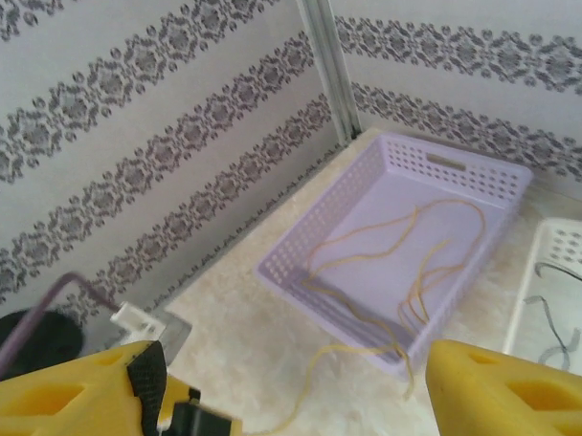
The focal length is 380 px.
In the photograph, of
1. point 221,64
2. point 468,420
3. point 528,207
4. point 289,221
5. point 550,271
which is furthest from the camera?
point 289,221

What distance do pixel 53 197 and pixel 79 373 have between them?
0.563 meters

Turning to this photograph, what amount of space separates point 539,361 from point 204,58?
2.019 ft

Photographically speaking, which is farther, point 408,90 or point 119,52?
point 408,90

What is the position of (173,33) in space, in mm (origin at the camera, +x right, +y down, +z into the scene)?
(-172, -270, 548)

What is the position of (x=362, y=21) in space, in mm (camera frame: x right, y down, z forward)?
(119, -328, 622)

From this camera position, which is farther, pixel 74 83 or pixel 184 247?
pixel 184 247

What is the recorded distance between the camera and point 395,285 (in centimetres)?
54.9

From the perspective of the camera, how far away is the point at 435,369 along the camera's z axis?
0.291ft

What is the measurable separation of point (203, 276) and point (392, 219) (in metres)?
0.354

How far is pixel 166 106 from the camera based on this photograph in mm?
589

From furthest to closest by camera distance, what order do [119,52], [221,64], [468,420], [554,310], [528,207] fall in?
[221,64] → [528,207] → [119,52] → [554,310] → [468,420]

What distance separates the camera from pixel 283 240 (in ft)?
1.892

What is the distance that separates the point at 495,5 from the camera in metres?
0.446

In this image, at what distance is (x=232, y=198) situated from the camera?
0.747 meters

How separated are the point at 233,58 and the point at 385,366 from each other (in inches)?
20.31

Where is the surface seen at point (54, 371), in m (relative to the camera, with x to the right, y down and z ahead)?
(-0.047, 0.031, 0.074)

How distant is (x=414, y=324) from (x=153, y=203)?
1.506ft

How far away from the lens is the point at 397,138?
641 millimetres

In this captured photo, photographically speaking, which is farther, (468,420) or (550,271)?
(550,271)

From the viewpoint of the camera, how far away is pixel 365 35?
63.8cm

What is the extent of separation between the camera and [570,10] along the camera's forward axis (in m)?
0.394

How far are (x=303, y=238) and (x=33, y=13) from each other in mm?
458
